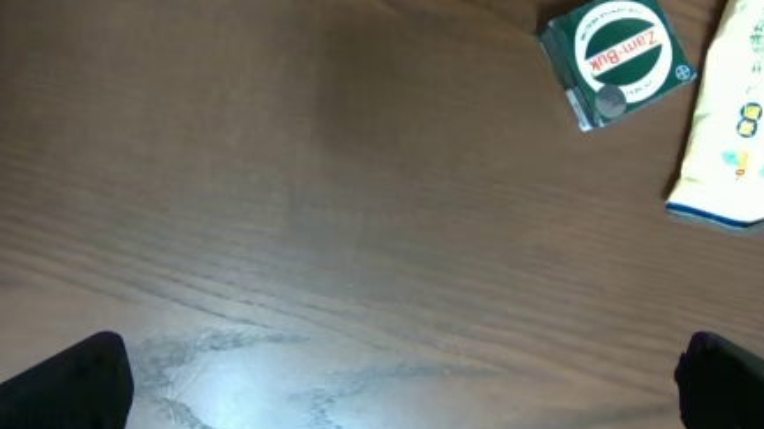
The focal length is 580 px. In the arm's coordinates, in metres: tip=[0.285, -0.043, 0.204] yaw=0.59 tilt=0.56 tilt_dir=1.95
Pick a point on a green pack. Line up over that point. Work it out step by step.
Green pack: at (613, 48)
Going straight down, the gripper lands at: (343, 263)
Offset right in the picture ≈ 0.139 m
Offset up in the picture ≈ 0.115 m
Picture right, in the arm's axes = (cos(yaw), sin(yaw)) = (cos(0.59), sin(0.59)) = (0.831, 0.556)
Picture up, in the arm's axes = (-sin(yaw), cos(yaw)) = (-0.556, 0.831)
Move = offset right × picture right + offset up × picture up = 0.139 × (0.831, 0.556) + 0.115 × (-0.556, 0.831) = (0.052, 0.173) m
New position = tip + move = (0.285, -0.043) + (0.052, 0.173) = (0.337, 0.130) m
Distance to move = √(0.052² + 0.173²) = 0.181 m
Lined up before moving (within 0.02 m)? 0.181 ≥ 0.02, so no
